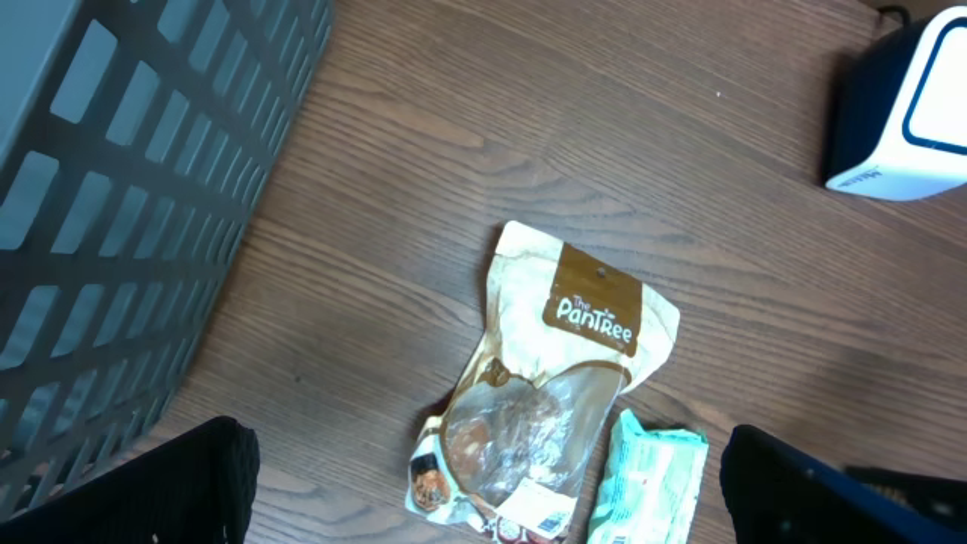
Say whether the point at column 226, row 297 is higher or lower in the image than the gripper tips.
Higher
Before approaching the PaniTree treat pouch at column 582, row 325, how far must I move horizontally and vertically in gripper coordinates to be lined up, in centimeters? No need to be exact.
Right 6 cm, then down 10 cm
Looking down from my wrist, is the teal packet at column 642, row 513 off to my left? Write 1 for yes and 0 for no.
0
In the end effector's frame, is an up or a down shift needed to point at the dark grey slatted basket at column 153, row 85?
Up
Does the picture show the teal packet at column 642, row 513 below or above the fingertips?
Below
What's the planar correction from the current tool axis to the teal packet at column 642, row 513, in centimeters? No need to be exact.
Right 12 cm, then down 24 cm
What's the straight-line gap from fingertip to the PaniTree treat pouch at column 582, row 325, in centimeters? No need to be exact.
About 24 cm
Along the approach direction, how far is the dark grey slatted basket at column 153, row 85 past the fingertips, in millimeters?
About 104 mm
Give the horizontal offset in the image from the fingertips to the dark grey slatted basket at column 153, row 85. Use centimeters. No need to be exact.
Left 11 cm
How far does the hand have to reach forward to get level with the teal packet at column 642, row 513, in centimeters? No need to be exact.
About 17 cm
